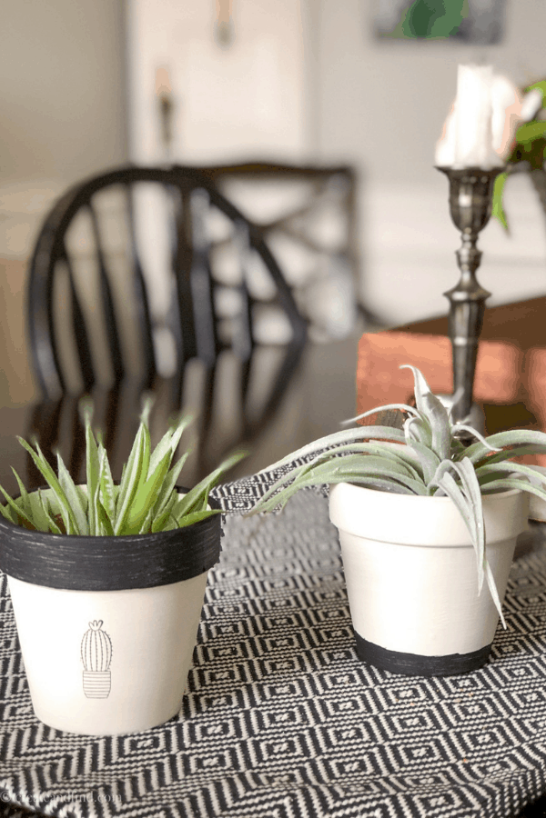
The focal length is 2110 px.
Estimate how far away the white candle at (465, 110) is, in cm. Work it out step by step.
Edge pixels: (466, 65), (466, 167)
Actual size: about 6.6 cm
Size in the image = 167 - 65 = 102 px
Depth = focal length * actual size / size in the image = 2110 * 6.6 / 102 = 136.5 cm
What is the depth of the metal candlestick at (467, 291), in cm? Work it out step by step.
Edge pixels: (469, 168), (469, 422)
Actual size: about 16.4 cm
Size in the image = 422 - 168 = 254 px
Depth = focal length * actual size / size in the image = 2110 * 16.4 / 254 = 136.2 cm
